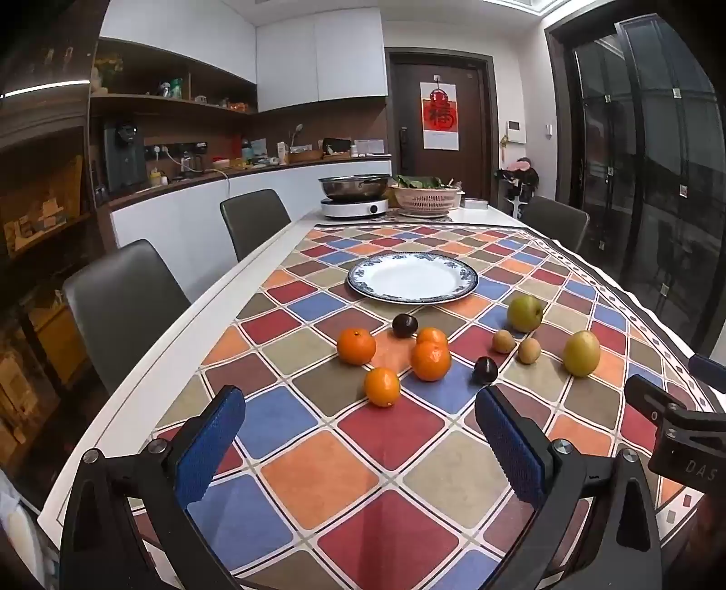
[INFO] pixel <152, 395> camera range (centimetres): 24.4
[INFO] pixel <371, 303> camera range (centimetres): 40.5
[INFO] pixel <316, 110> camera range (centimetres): 185.1
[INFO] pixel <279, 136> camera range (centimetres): 200.2
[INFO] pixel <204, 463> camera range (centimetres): 6.9
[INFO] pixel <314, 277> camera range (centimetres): 50.2
